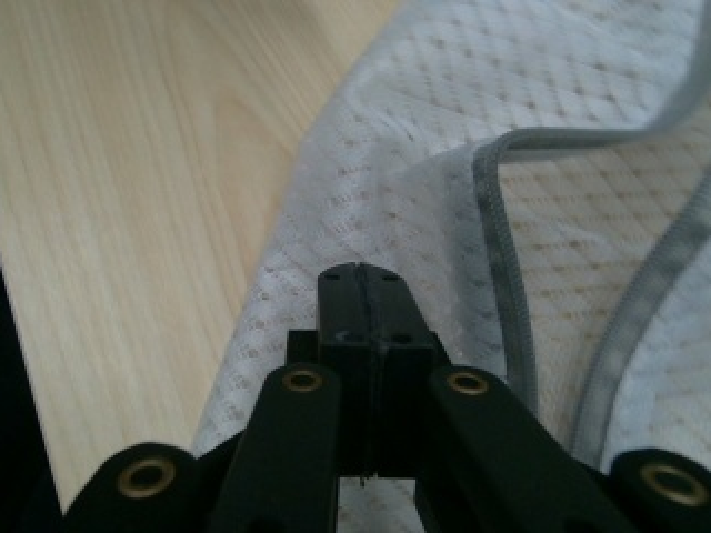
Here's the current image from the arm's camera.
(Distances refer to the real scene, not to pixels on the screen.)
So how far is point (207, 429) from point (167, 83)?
3.9 inches
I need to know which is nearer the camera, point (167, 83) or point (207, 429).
point (207, 429)
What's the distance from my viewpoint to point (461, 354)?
3.7 inches
